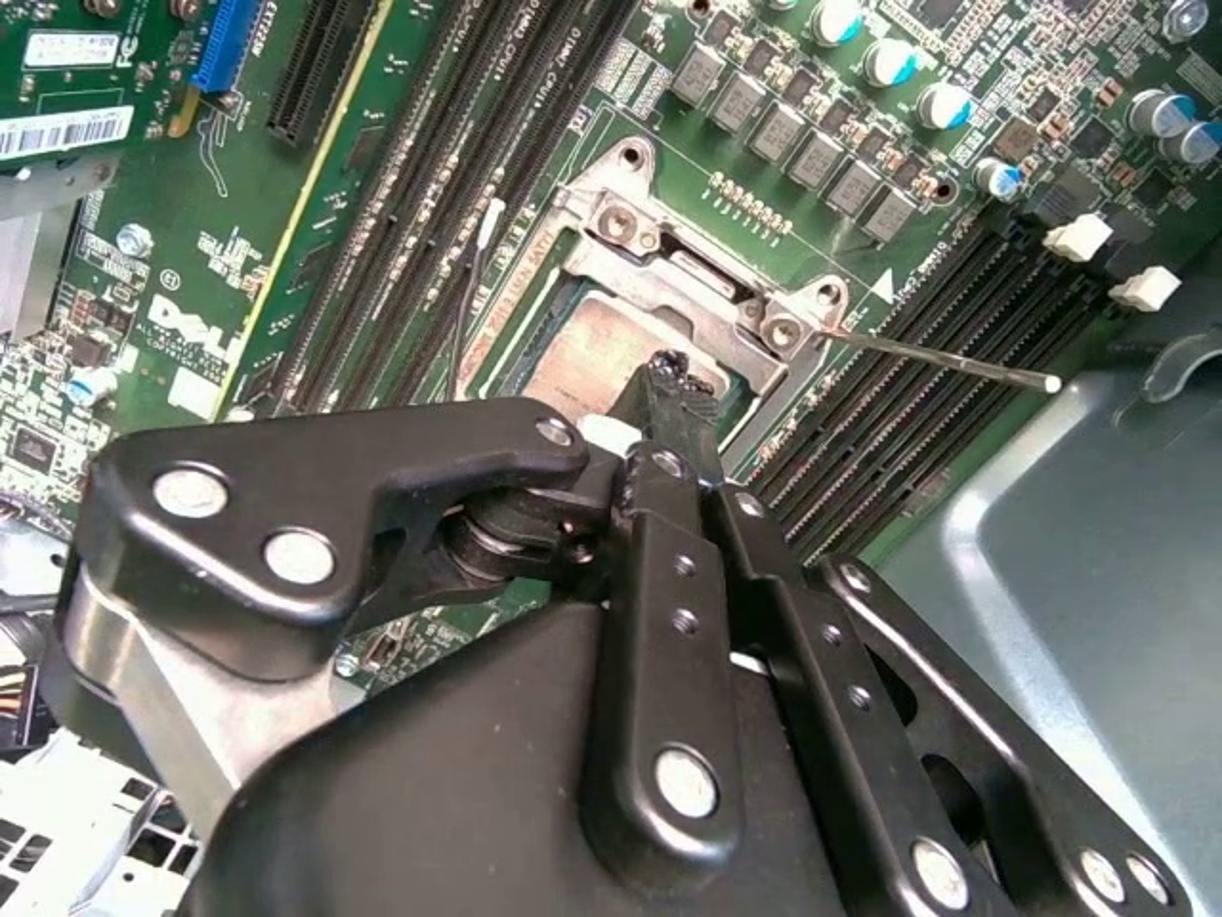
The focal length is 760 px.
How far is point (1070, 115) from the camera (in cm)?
15.8
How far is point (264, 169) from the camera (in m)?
0.175
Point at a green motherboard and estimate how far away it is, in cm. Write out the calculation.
Location: (728, 180)
Endpoints: (58, 279), (1173, 279)
Span in the image = 1173 - 58 = 1115 px
True span ≈ 26.1 cm
Distance = focal length * true span / span in the image = 760 * 26.1 / 1115 = 17.8 cm
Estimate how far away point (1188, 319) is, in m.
0.168
